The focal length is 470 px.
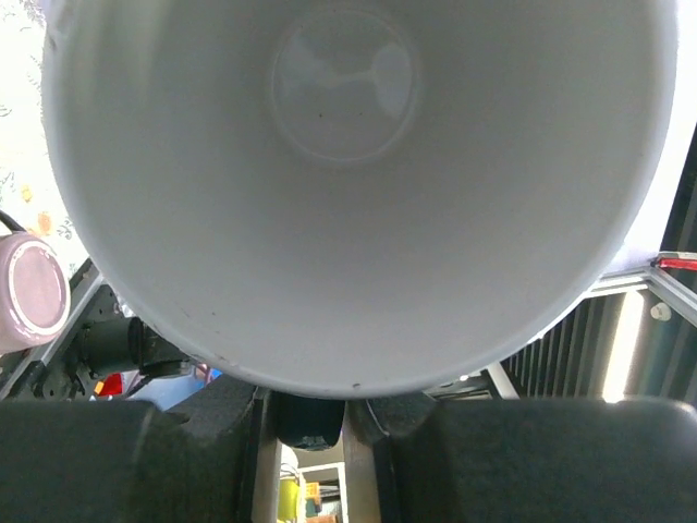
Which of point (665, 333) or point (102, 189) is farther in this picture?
point (665, 333)

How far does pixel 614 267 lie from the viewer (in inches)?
37.19

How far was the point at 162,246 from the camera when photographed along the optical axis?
8.6cm

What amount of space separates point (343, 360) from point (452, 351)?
0.019m

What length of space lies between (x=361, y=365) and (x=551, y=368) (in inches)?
158.01

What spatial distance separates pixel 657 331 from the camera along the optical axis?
274.6 cm

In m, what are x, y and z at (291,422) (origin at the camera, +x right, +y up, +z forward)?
(-0.013, -0.036, 0.105)

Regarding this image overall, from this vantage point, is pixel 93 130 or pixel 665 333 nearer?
pixel 93 130

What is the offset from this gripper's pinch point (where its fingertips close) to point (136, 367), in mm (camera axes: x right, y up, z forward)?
(-230, -100, 367)

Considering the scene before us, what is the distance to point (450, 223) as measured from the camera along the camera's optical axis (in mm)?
102

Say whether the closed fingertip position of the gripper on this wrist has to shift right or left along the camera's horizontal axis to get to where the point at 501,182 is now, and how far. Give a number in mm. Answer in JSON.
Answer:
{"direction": "right", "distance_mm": 42}

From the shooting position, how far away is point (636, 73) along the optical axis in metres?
0.079

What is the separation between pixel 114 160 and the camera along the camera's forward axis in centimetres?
8.1

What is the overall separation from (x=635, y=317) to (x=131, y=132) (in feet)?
10.701

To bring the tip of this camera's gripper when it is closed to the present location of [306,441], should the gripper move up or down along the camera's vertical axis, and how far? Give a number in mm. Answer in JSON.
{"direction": "down", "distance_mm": 21}

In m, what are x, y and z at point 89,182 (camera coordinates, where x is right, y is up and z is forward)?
(-0.043, 0.013, 0.075)

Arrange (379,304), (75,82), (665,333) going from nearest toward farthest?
(75,82), (379,304), (665,333)

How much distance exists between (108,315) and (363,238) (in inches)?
22.35

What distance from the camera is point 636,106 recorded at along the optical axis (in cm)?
7.9

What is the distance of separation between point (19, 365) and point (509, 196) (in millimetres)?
488

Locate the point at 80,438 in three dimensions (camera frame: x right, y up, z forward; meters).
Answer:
(-0.019, -0.012, 0.031)

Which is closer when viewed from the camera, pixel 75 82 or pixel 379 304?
pixel 75 82

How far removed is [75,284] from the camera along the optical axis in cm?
53.6

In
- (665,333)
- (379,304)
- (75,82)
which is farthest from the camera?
(665,333)

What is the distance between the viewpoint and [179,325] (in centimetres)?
7.9

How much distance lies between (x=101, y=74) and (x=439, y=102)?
73 mm

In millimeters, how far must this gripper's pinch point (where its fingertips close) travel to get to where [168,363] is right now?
402
